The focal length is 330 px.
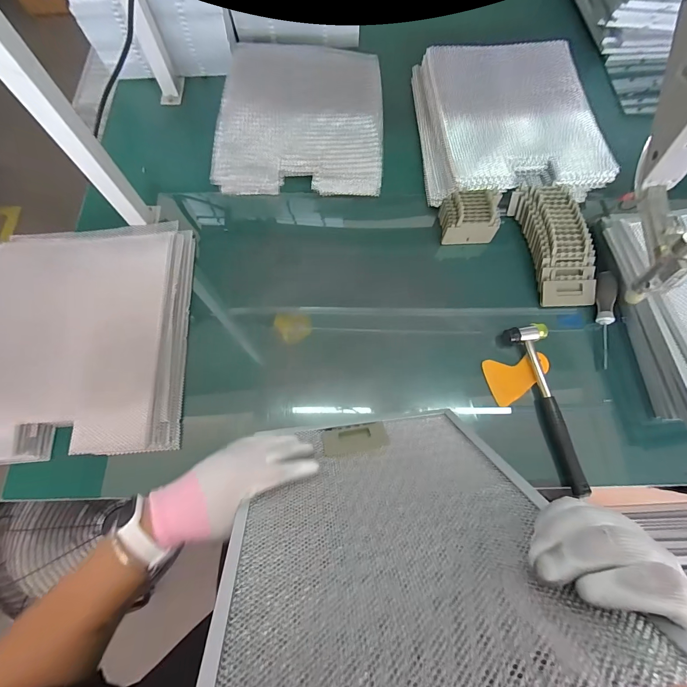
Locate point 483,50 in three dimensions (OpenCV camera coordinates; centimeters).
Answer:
(27.6, -57.7, 65.9)

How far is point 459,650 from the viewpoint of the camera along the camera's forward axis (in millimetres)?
196

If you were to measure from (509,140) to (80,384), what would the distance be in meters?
0.795

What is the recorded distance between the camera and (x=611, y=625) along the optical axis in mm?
187

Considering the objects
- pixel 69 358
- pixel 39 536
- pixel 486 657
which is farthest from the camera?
pixel 39 536

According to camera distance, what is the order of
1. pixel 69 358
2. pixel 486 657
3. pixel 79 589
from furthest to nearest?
pixel 69 358 > pixel 79 589 > pixel 486 657

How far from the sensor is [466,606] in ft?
0.715

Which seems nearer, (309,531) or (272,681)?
(272,681)

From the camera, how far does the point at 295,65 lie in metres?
0.649

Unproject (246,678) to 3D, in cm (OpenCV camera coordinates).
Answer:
(-6.2, 21.4, 21.4)

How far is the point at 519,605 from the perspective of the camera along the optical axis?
209mm

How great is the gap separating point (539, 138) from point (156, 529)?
80.1cm

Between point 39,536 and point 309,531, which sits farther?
point 39,536

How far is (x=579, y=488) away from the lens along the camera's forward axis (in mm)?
445

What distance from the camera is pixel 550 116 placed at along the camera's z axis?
60.3cm

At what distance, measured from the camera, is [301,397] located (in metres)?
1.141

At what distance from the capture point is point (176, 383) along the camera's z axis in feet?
1.590

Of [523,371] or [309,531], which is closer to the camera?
[309,531]

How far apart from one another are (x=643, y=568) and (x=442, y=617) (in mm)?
120

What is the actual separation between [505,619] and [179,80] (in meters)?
0.942

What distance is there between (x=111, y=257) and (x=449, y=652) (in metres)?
0.613

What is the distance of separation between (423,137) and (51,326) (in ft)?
2.297

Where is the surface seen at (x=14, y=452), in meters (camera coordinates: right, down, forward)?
(-0.435, 0.144, 0.443)
